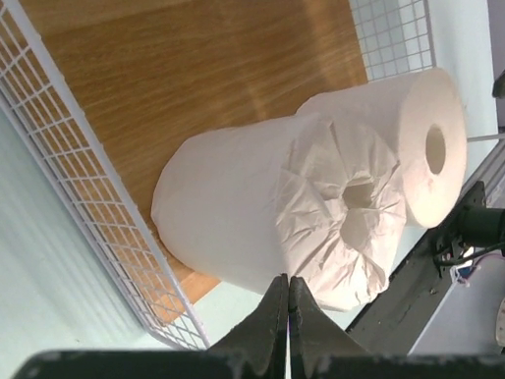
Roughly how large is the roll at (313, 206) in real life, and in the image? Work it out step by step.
Real size ≈ 14.9 cm
Edge pixels: (162, 173), (403, 226)
Apparent size = sqrt((403 - 162)^2 + (226 - 173)^2) = 247 px
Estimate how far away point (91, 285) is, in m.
0.219
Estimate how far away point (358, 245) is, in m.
0.202
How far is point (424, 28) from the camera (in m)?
0.470
